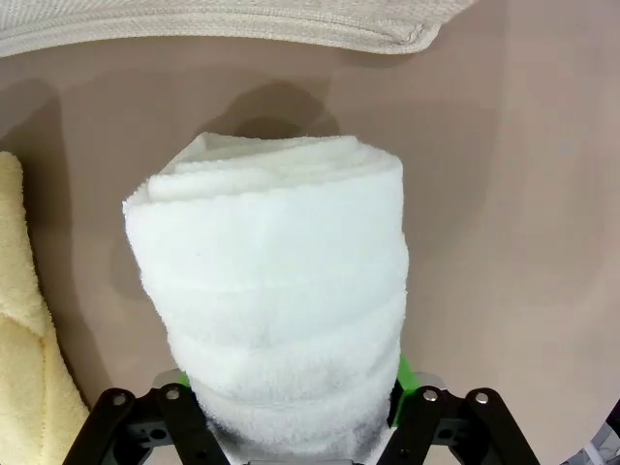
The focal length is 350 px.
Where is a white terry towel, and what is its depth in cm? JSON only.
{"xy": [267, 242], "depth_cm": 7.4}
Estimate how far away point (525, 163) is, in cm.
13.7
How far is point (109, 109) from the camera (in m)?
0.122
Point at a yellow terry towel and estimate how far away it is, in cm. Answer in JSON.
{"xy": [44, 414], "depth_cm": 12.4}
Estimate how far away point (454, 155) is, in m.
0.136
